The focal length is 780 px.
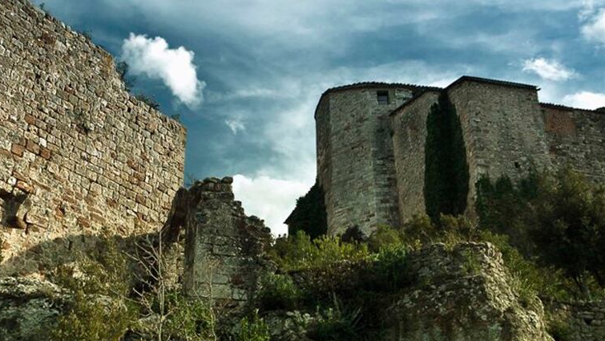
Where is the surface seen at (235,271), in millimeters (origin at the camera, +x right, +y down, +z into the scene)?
(-975, 1478, 11396)

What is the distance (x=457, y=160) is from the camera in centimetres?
2836

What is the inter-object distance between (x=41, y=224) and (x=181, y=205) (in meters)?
2.38

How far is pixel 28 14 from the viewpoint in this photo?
1390 cm

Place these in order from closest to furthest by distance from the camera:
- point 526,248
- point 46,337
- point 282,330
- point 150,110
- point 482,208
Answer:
point 46,337 < point 282,330 < point 150,110 < point 526,248 < point 482,208

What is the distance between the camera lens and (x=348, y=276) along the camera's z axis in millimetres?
11693

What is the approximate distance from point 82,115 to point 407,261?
6562 millimetres

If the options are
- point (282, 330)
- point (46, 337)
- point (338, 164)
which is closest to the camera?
point (46, 337)

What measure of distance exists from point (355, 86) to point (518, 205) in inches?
409

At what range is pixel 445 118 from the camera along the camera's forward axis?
29637 mm

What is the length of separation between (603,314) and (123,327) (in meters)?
7.93

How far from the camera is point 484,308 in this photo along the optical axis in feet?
34.8

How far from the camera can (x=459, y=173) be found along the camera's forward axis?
92.2ft

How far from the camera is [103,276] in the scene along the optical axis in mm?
10423

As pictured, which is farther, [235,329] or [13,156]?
[13,156]

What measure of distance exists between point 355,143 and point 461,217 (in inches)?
322

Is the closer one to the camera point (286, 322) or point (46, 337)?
point (46, 337)

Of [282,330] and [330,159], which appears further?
[330,159]

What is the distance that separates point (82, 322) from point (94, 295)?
0.94 metres

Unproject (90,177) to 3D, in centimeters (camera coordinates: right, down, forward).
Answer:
(-382, 13, 1381)

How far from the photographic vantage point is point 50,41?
1411 centimetres

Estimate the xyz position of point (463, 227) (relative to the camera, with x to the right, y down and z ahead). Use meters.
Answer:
(4.60, 1.62, 22.64)

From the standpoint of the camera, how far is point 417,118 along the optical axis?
30601 millimetres
